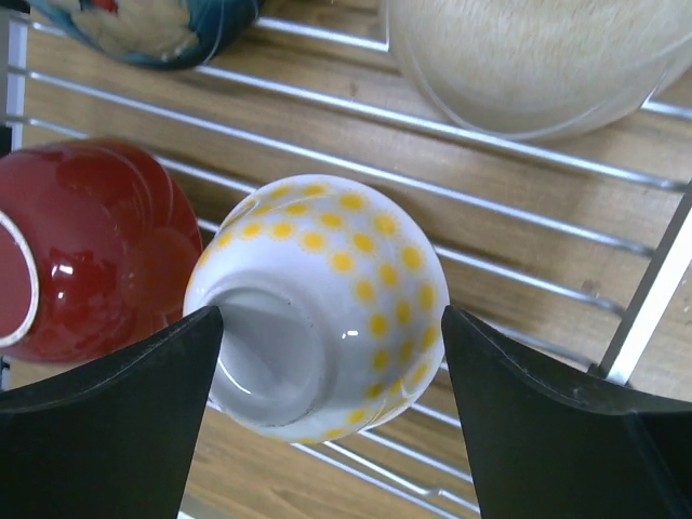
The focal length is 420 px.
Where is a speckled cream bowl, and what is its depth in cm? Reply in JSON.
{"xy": [325, 281], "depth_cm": 13.5}
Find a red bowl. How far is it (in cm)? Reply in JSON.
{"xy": [102, 242], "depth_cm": 17.1}
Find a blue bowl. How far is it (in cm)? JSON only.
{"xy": [167, 35], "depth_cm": 16.1}
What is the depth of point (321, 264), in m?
0.137
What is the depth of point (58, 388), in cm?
8.0
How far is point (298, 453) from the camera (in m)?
0.271
